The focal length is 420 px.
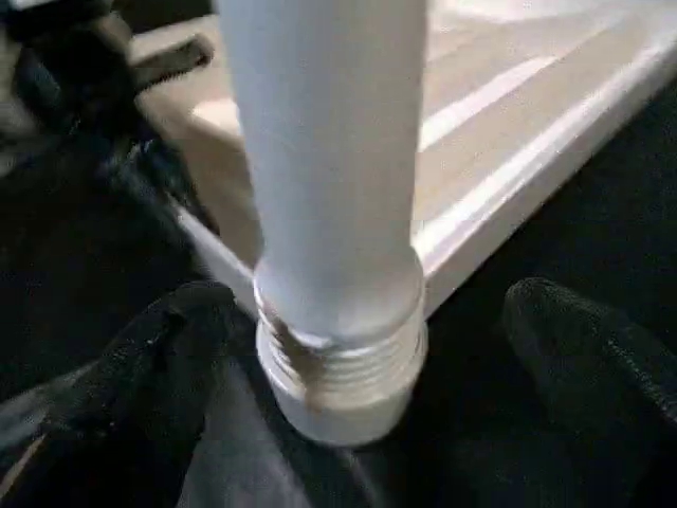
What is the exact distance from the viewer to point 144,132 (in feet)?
0.659

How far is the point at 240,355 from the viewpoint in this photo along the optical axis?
0.168 m

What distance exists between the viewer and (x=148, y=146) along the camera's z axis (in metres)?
0.201

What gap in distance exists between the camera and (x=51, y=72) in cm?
18.1

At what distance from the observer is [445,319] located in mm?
182

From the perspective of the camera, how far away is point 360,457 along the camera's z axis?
0.455ft

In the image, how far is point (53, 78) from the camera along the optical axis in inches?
7.14

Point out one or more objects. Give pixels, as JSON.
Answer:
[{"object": "socket", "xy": [339, 392]}]

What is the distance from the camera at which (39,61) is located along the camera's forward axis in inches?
7.14
